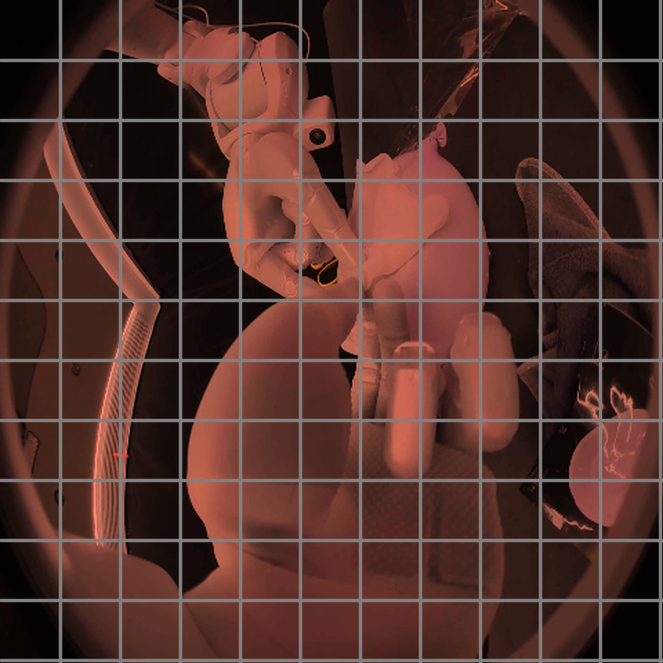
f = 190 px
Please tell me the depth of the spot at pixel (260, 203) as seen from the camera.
13.9 cm
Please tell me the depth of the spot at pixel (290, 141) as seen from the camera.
11.5 cm
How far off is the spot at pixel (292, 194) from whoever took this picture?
12.5 cm
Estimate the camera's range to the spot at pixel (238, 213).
13.7 cm
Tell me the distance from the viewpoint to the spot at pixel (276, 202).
15.1 cm
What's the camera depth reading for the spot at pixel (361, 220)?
13.3 cm
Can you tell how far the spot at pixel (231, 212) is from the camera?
13.8 cm
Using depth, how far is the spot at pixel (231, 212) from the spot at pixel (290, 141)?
7.0 cm
